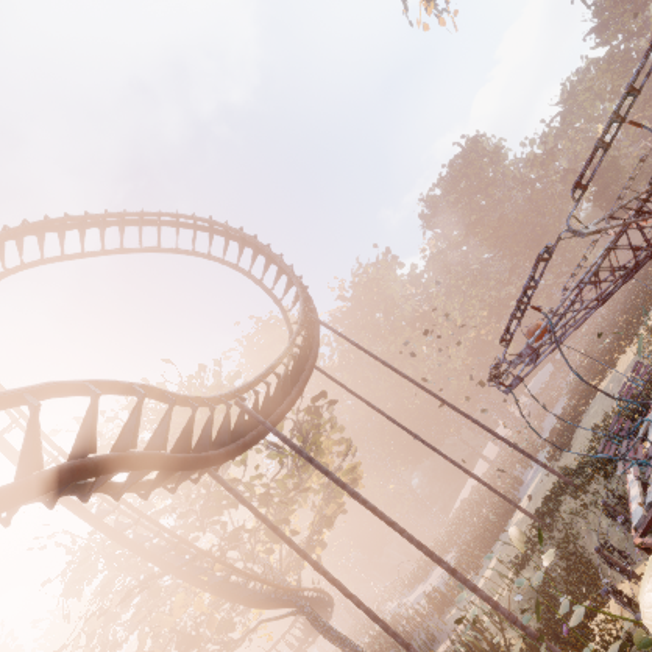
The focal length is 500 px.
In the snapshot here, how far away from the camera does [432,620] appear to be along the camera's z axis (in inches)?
1187

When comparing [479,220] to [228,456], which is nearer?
[228,456]

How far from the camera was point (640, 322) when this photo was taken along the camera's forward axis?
24.2m

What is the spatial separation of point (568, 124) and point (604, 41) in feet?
30.9

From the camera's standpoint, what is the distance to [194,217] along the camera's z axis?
79.3 feet

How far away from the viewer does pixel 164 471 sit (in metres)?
11.2

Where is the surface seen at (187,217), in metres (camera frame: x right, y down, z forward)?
(-6.59, -5.29, 24.19)

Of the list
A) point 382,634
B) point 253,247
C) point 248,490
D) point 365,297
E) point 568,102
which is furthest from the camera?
point 365,297

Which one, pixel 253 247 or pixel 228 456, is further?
pixel 253 247

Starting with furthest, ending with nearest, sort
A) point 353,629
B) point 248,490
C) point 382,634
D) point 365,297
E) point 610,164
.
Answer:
point 365,297 → point 353,629 → point 610,164 → point 382,634 → point 248,490

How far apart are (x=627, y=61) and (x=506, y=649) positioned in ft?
211

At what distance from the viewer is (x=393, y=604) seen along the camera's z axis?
4854cm

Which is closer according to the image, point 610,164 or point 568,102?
point 610,164

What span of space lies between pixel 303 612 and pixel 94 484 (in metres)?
18.4

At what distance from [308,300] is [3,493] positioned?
1628 cm

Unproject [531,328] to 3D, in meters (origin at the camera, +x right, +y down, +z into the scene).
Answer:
(4.83, 0.03, 11.47)

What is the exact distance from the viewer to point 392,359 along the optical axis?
65488mm

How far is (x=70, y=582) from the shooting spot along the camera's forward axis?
22779 mm

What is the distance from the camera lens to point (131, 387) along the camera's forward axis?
986 centimetres

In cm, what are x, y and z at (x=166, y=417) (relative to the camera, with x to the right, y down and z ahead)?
(-325, 184, 1055)

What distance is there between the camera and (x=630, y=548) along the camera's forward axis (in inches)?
476

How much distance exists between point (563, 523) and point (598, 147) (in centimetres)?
1354

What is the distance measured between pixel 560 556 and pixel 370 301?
62176 mm
